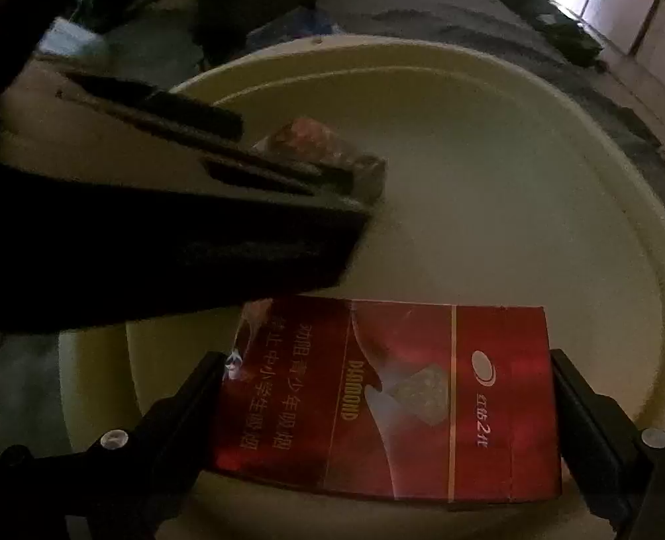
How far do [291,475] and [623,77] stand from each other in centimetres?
205.3

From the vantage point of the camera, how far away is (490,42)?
352 mm

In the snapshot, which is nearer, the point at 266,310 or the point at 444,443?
the point at 444,443

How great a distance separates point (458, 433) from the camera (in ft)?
0.271

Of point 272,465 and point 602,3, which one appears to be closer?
point 272,465

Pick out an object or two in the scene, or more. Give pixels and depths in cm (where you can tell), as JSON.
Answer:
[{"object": "flat red box", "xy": [385, 400], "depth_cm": 8.9}, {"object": "dark brown box", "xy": [326, 151]}]

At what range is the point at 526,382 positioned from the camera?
87mm

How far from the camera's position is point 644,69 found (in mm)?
1257

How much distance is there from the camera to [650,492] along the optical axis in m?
0.051

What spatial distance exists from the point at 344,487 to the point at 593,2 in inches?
88.51

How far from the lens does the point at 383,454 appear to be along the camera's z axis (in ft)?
0.269

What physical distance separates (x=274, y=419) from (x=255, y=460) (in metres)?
0.011

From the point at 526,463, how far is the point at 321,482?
4.4 centimetres

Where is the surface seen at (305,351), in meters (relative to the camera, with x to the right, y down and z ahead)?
(-0.007, 0.019, 0.097)

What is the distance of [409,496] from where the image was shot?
0.076 m

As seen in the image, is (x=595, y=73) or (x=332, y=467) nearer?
(x=332, y=467)

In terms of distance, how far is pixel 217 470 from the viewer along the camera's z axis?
0.084 meters

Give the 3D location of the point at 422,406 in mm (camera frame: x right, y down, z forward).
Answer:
(19, 30, 87)
